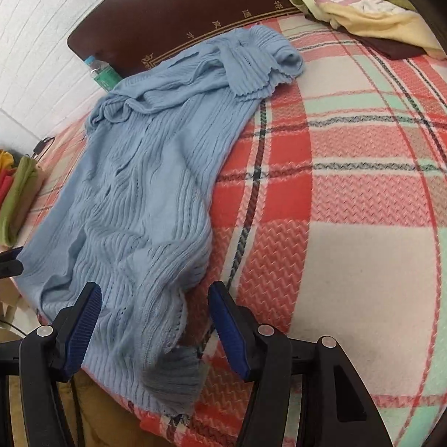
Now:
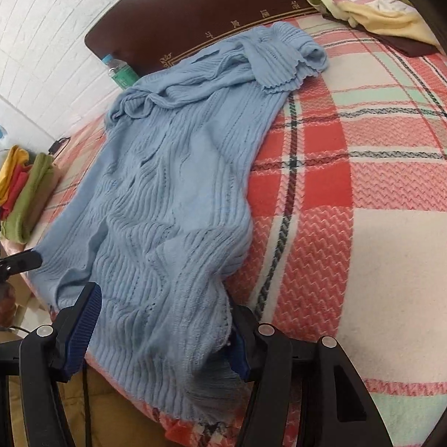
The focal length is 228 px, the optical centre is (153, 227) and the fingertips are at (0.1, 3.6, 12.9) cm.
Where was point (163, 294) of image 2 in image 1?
[132, 299]
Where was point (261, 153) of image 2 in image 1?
[227, 164]
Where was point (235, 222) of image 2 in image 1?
[195, 235]
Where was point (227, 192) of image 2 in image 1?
[189, 206]
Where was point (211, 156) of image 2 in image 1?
[178, 167]
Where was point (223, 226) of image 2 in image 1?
[184, 239]
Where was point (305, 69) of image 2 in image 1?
[278, 76]
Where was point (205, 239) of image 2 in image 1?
[164, 253]
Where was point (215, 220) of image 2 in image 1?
[177, 233]
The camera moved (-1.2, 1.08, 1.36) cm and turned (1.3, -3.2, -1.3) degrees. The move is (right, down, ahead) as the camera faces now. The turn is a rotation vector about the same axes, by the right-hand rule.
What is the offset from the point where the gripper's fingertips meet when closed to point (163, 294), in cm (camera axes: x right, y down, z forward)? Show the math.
Match in image 1: (132, 299)
Lens distortion: small
Corrected for the turn = (132, 299) rotated by (-1.3, 3.2, 1.3) degrees = (143, 304)
Disparity in x = 143 - 163 = -20 px
Pixels from centre = 143 - 153 = -10 px
Depth = (focal length × move right - pixels from centre × move ahead) / disparity = (228 × (-1.2) - (-10) × 1.36) / (-20) = (-273.6 - (-13.6)) / (-20) = -260 / (-20) = 13.0 cm
Right of the camera = (x - centre x) × depth / focal length = (163 - 153) × 13.0 / 228 = 0.6 cm
Down from the camera = (y - centre y) × depth / focal length = (294 - 227) × 13.0 / 228 = 3.8 cm
Offset = (right, down, depth) - fingertips = (0.6, 3.8, 13.0) - (0.1, 3.6, 12.9) = (0.5, 0.2, 0.1) cm
If I closed now, would that point be between the fingertips? yes
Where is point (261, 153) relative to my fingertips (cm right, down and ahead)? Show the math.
Match in image 1: (227, 164)
Lens distortion: too large to triangulate
Estimated depth ≈ 14.8 cm
Right of the camera ≈ 7.9 cm
Down from the camera ≈ -5.5 cm
Offset = (right, down, depth) - fingertips = (7.9, -5.5, 14.8) - (0.1, 3.6, 12.9) = (7.8, -9.1, 1.9) cm
If I closed now, would that point be between the fingertips? no
